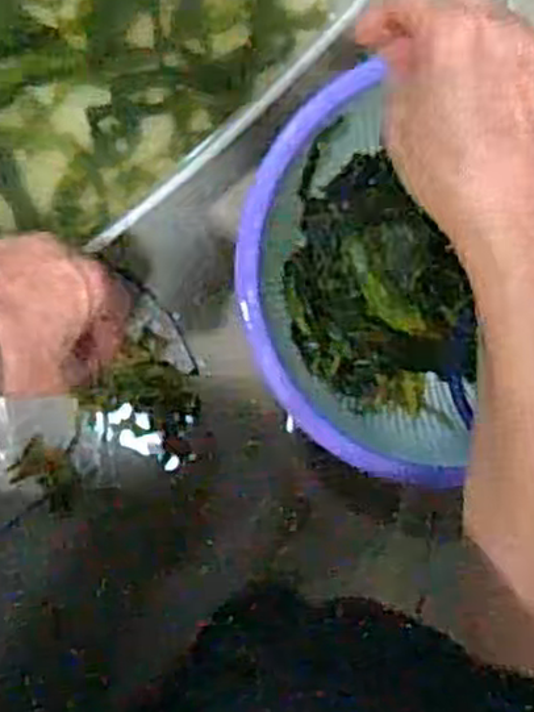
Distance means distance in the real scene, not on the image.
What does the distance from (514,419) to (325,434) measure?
183mm

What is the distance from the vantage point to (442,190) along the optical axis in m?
0.372

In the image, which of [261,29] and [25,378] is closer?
[25,378]

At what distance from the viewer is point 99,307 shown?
417 millimetres

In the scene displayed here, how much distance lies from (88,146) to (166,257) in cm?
8.5

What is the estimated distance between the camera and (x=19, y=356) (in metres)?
0.390

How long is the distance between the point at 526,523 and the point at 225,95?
35.0cm

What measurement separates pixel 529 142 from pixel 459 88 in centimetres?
3.4

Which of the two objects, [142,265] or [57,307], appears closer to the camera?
[57,307]

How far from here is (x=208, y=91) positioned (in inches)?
23.41

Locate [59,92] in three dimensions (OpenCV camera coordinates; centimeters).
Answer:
(-12.7, -16.1, 57.2)

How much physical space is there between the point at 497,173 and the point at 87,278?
178mm

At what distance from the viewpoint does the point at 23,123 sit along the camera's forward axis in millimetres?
574

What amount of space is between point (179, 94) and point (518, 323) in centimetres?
31.1

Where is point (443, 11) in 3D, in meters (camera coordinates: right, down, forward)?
(0.069, -0.136, 0.378)

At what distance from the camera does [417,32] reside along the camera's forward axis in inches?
15.23

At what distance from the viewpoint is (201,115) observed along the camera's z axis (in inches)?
23.51

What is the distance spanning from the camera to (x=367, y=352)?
0.579 meters

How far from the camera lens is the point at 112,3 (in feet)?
1.897

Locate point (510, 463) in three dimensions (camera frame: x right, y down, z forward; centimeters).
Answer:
(9.4, 4.2, 36.8)
